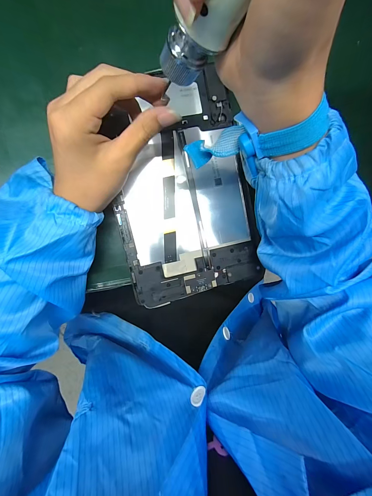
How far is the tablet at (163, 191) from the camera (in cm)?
26.0
